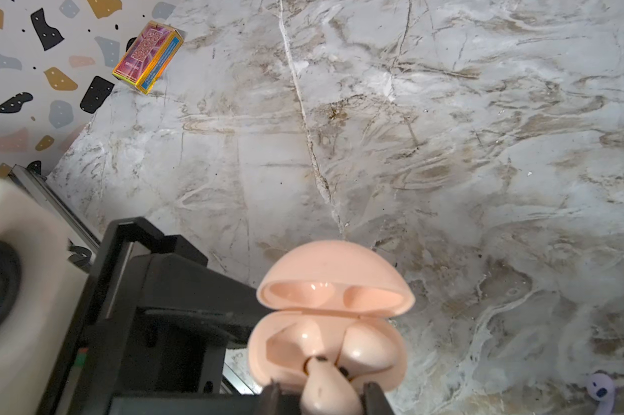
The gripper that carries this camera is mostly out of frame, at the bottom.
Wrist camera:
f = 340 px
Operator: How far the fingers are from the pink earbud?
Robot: 1.0 centimeters
